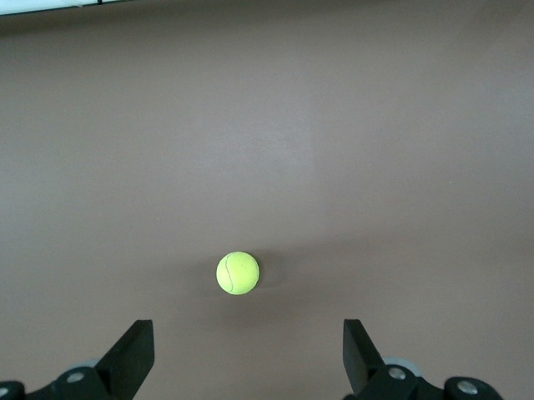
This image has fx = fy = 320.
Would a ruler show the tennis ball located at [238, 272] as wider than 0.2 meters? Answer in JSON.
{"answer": false}
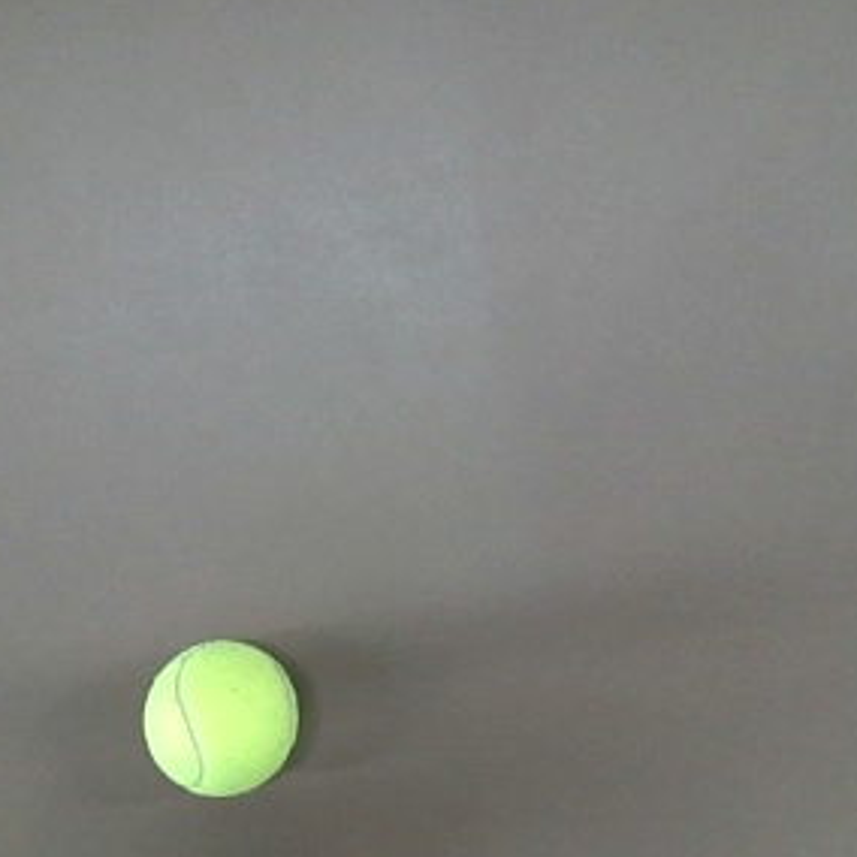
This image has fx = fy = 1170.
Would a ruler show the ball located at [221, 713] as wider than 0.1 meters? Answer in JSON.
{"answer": false}
